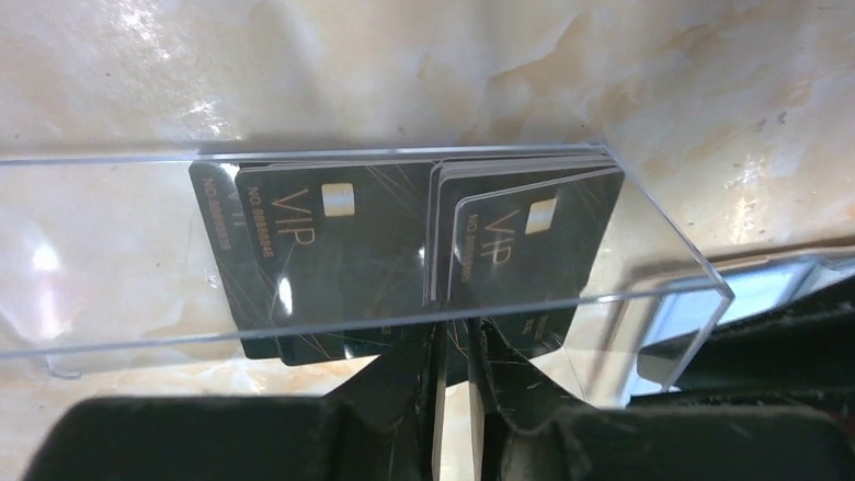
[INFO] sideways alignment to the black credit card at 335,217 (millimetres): left: 34
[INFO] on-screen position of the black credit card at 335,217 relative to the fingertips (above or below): above
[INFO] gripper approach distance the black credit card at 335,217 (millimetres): 14
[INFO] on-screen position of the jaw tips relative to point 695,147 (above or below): below
